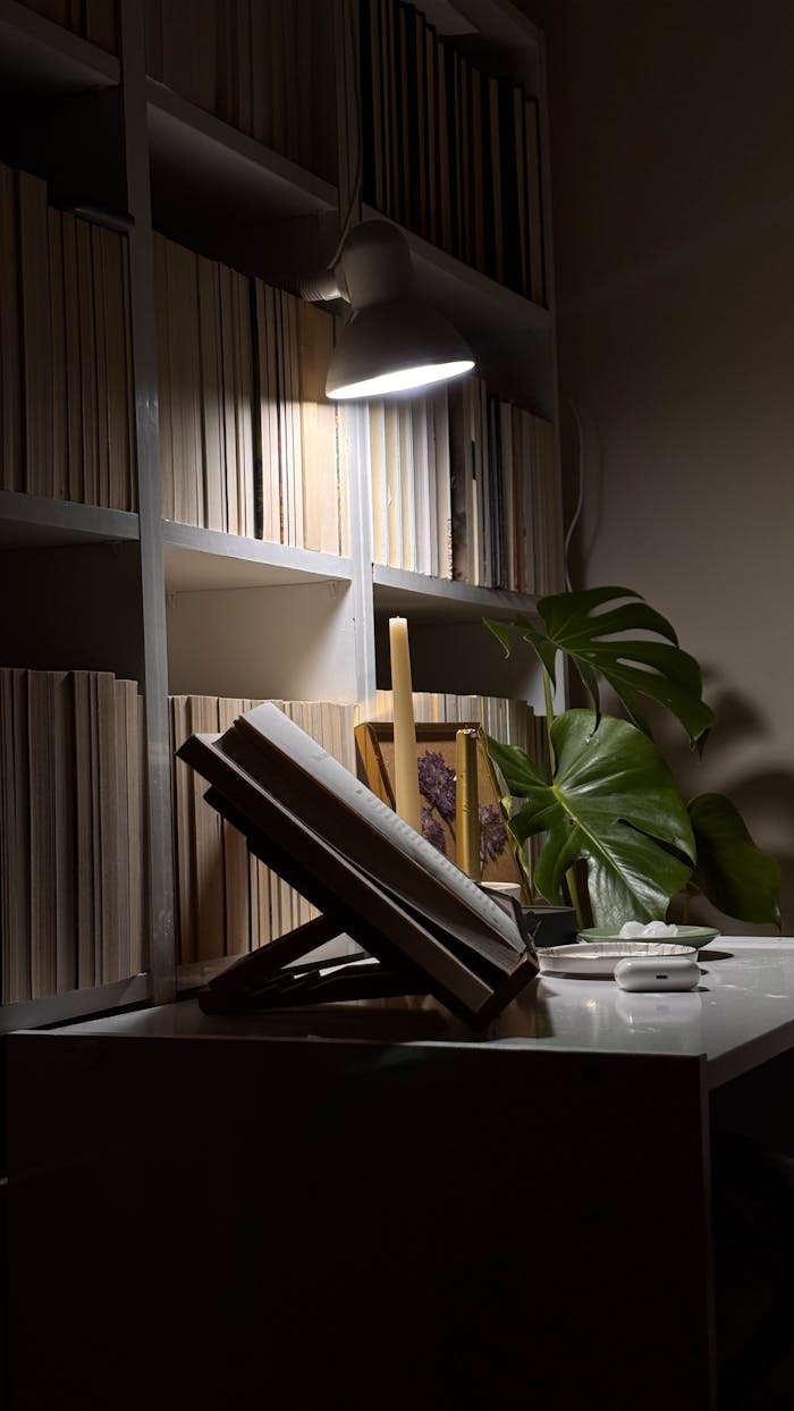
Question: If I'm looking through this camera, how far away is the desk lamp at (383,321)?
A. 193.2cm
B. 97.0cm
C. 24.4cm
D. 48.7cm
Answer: A

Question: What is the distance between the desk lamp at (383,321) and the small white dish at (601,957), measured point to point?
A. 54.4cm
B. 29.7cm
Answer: A

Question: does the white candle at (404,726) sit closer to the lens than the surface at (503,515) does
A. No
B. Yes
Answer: B

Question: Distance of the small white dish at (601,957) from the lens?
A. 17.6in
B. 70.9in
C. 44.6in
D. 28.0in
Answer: B

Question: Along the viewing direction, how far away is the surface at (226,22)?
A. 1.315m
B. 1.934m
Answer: B

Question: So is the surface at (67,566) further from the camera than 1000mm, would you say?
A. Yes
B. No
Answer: A

